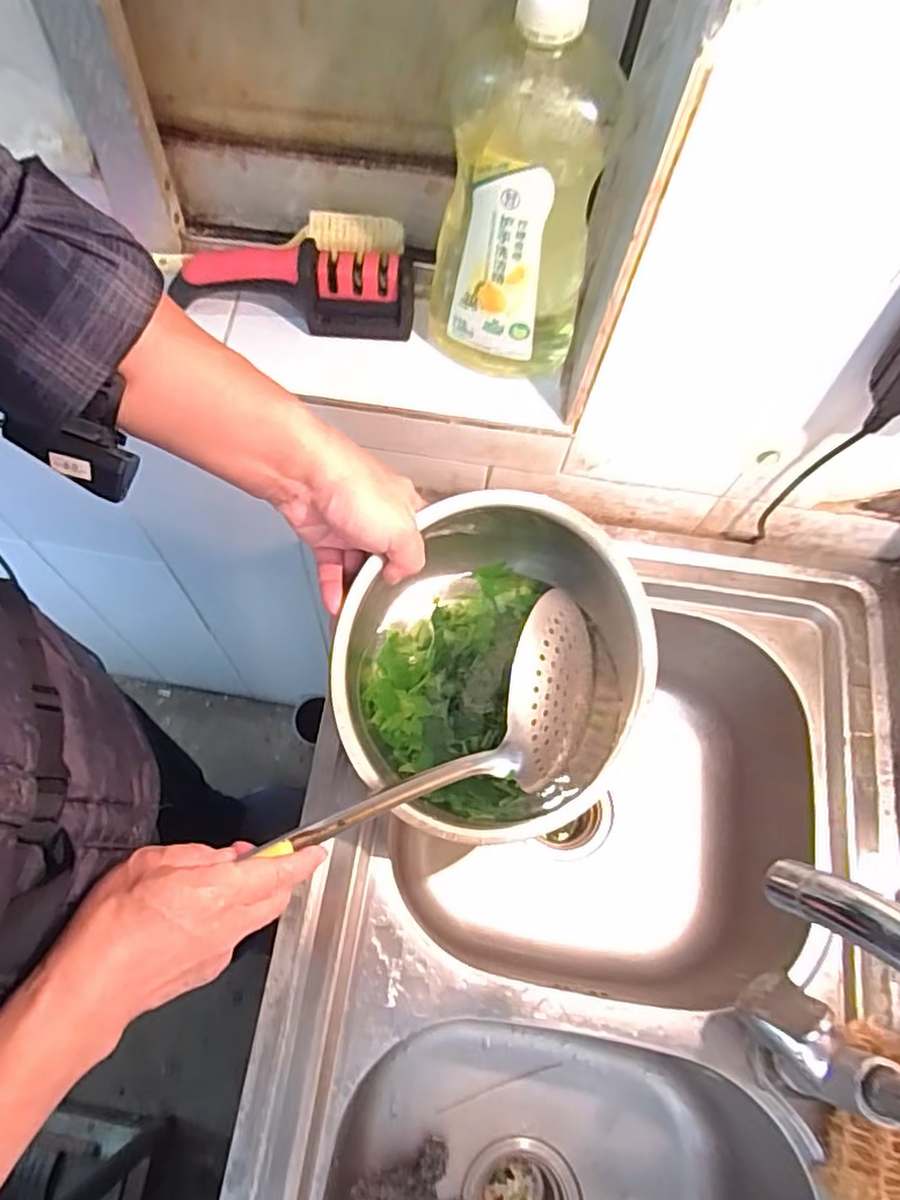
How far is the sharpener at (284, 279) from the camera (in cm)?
53.5
